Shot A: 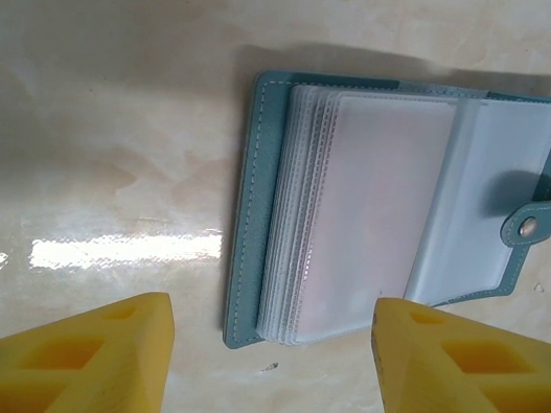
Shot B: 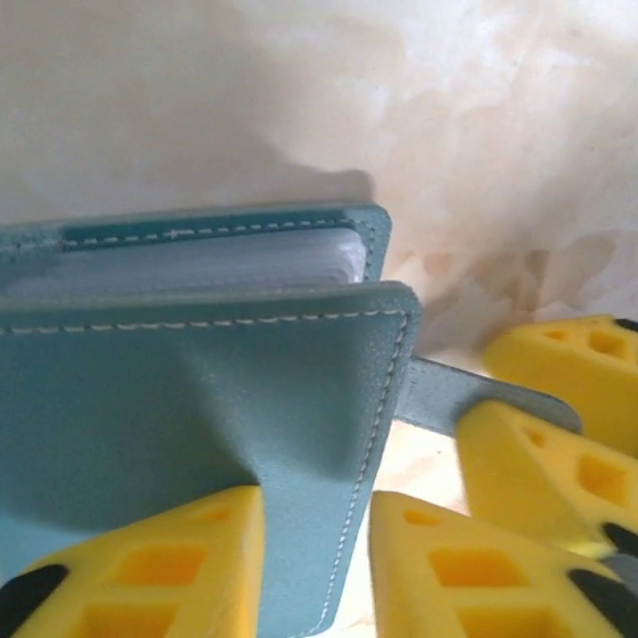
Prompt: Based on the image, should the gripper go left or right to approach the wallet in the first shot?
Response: right

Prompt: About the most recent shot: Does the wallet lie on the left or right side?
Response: left

